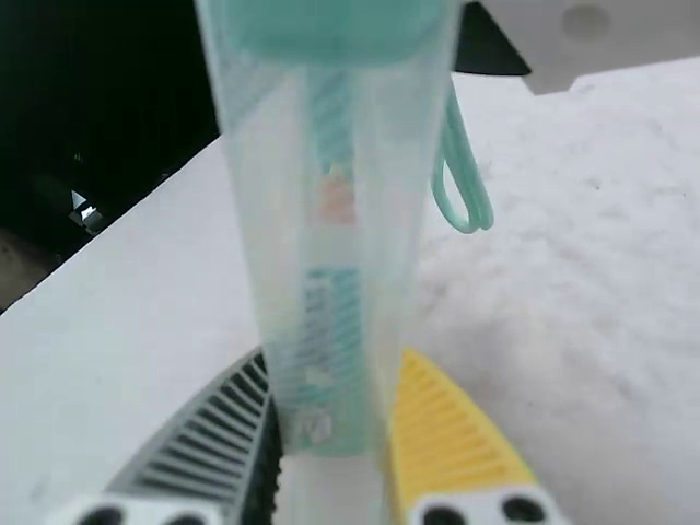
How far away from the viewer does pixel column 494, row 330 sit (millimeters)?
Approximately 246 millimeters.

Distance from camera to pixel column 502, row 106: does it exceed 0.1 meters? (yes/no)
yes

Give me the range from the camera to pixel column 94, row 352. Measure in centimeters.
Estimated at 38.4 centimeters.

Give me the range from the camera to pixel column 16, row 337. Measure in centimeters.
About 44.8 centimeters from the camera.

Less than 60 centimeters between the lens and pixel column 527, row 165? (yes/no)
yes

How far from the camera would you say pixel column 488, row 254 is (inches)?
Estimated at 10.9 inches.

